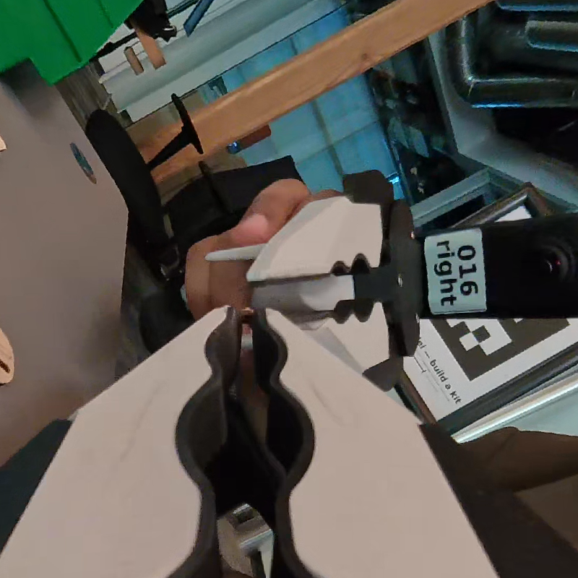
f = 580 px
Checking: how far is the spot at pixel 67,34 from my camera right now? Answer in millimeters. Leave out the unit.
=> 348
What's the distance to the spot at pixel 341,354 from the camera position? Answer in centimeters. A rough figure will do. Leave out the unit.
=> 19
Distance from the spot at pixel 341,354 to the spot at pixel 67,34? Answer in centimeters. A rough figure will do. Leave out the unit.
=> 27
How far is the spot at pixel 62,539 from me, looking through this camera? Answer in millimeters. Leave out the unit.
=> 69
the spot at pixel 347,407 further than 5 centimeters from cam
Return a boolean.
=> True
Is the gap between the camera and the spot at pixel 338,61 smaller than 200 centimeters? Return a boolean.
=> False
